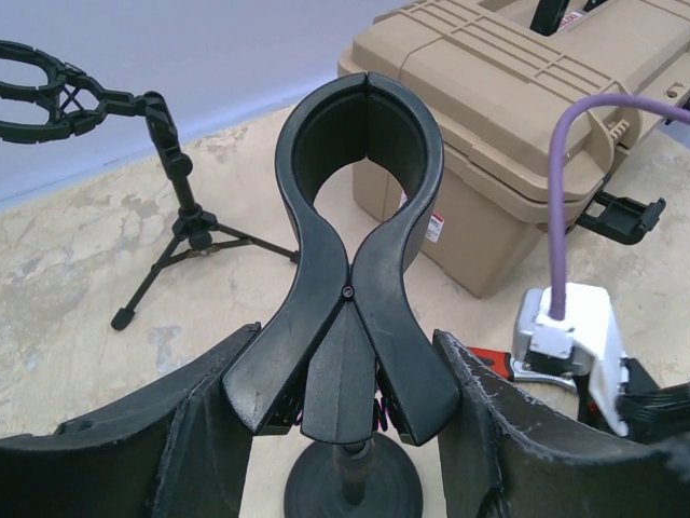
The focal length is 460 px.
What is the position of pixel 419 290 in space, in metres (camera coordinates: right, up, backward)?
(0.081, -0.034, -0.495)

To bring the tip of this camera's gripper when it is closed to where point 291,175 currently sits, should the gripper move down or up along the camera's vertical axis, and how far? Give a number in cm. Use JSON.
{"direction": "up", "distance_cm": 4.6}

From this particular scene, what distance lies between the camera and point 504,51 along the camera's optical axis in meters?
0.378

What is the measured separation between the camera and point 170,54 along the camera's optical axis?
563 millimetres

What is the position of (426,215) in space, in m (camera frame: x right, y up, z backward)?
(0.021, 0.011, -0.116)

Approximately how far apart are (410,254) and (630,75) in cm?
37.0

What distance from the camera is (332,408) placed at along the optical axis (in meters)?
0.098

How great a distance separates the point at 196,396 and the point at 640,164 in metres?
0.729

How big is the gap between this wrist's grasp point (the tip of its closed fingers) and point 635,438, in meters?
0.182

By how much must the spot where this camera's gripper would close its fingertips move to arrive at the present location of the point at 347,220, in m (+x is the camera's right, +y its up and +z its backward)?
(0.002, 0.071, -0.402)

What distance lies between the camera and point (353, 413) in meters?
0.097

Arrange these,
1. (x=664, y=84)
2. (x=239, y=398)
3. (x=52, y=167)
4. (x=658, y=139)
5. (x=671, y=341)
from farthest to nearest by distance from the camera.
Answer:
(x=658, y=139) → (x=52, y=167) → (x=671, y=341) → (x=664, y=84) → (x=239, y=398)

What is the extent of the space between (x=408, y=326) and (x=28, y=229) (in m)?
0.558

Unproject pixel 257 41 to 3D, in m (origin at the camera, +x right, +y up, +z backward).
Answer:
(-0.115, 0.285, -0.616)

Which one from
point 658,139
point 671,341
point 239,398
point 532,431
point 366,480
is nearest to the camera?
point 532,431

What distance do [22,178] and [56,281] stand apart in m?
0.161

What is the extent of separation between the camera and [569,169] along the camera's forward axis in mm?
335

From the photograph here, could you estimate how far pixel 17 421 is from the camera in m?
0.403

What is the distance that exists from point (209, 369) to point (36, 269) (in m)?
0.485

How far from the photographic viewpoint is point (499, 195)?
35.2 centimetres

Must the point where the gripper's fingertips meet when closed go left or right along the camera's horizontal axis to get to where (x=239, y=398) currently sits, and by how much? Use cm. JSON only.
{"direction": "left", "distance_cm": 2.3}

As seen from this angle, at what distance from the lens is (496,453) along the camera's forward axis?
71mm

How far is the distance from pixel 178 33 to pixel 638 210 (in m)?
0.529

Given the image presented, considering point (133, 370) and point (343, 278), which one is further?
point (133, 370)

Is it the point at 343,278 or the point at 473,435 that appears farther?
the point at 343,278

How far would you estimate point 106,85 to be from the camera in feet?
1.792

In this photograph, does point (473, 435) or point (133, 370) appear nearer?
point (473, 435)
